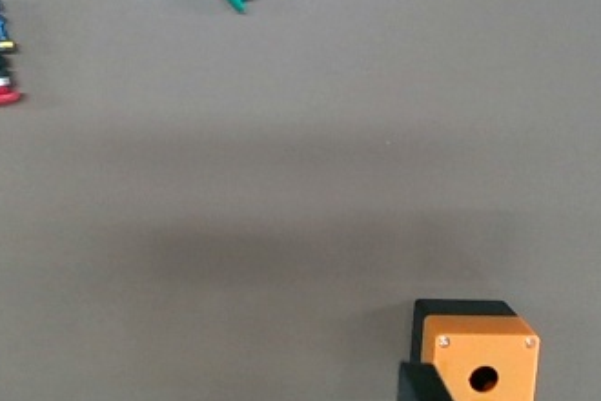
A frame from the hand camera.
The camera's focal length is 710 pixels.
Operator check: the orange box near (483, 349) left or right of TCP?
Right
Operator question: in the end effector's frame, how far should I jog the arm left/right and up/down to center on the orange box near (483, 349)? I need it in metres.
0.189 metres right, then 0.147 metres down
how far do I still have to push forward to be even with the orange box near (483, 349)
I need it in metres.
0.331 metres
